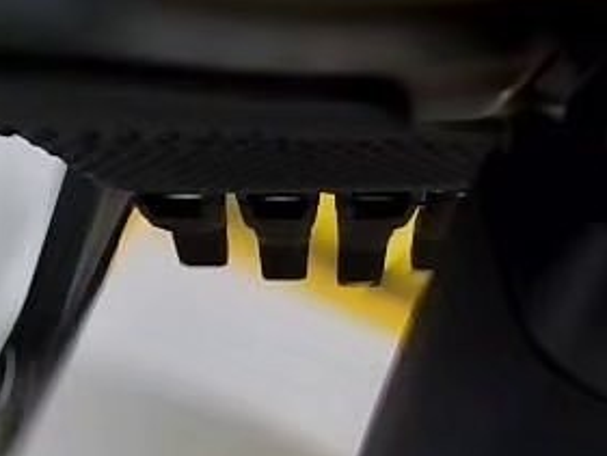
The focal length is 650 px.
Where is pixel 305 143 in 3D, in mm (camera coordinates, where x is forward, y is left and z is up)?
(79, 0, 10)

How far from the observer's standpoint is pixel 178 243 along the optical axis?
169mm

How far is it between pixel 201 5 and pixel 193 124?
15 millimetres

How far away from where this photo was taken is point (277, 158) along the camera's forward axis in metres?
0.085

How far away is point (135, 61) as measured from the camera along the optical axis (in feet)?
0.182

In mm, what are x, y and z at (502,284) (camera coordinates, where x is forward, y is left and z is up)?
(53, -16, -5)

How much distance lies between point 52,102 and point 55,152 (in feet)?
0.070

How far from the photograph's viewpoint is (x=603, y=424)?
4.9cm

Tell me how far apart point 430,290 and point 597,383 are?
18 millimetres

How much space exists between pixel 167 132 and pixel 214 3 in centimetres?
2.1

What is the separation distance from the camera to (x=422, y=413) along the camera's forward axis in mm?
60

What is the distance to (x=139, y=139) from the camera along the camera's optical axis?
0.078 metres

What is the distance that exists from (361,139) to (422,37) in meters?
0.016

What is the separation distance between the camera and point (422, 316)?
0.208ft

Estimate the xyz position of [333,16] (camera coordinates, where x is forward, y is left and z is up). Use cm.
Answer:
(5.0, -0.2, 1.5)

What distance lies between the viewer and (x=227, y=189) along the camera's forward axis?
0.331ft

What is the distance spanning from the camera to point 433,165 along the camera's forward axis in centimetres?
7.7
